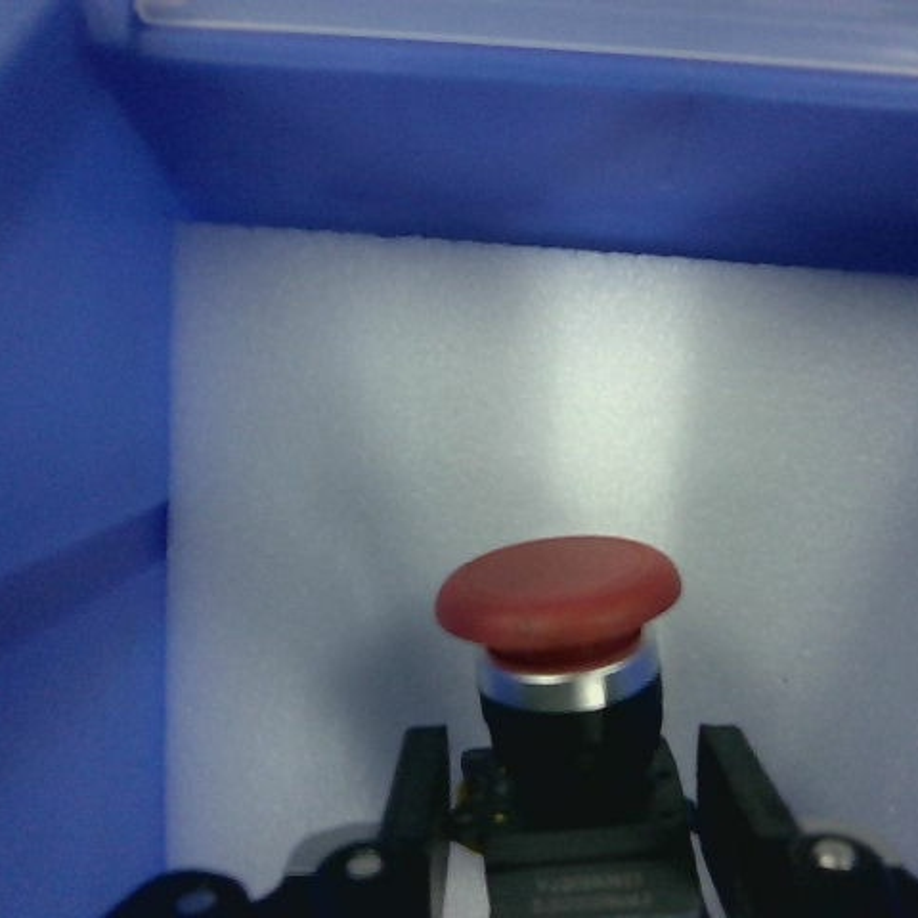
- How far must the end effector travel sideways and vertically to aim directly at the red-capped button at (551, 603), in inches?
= left by 0.2, up by 1.5
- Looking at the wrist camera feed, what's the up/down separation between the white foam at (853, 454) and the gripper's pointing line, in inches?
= up by 2.3
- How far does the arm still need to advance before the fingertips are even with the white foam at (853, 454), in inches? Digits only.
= 0.6
